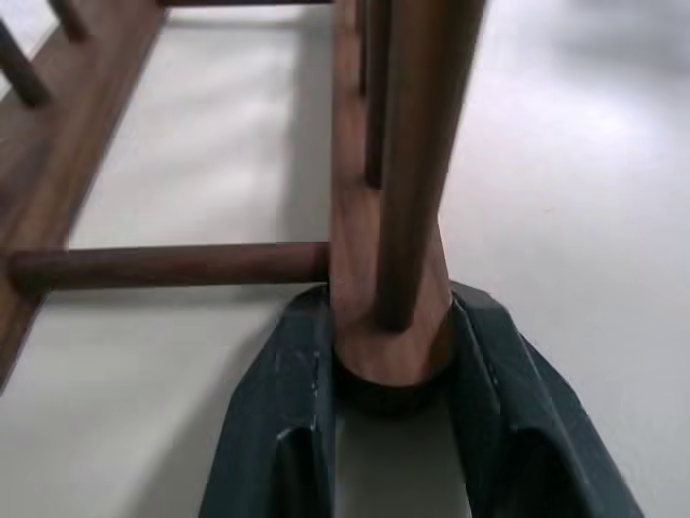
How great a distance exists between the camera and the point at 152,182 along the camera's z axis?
0.131 metres

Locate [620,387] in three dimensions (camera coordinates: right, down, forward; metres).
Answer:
(0.061, 0.028, 0.094)

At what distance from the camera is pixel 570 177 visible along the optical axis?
0.131 metres

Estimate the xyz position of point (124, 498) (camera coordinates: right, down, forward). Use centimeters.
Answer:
(-4.2, 4.5, 8.0)

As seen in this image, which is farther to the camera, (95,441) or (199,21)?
(199,21)

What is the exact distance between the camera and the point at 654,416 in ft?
0.295

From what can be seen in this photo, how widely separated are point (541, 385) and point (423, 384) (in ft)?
0.065

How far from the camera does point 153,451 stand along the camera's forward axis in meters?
0.085

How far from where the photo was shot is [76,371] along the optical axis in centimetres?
9.4

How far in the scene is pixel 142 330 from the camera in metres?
0.099

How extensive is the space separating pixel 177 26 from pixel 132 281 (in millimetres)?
143

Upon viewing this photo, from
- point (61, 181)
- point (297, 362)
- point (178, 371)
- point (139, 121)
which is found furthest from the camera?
point (139, 121)

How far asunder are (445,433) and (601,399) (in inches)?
1.41

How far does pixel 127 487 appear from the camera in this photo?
0.081 m

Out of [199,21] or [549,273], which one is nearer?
[549,273]

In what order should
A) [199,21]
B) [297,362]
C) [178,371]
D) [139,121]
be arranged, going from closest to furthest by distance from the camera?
1. [297,362]
2. [178,371]
3. [139,121]
4. [199,21]

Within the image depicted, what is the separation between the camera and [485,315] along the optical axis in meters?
0.077

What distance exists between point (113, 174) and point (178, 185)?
0.022 m

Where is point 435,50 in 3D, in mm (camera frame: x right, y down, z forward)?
(10, -24, 48)

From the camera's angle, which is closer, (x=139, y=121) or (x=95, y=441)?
(x=95, y=441)

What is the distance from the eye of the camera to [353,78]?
0.126 meters
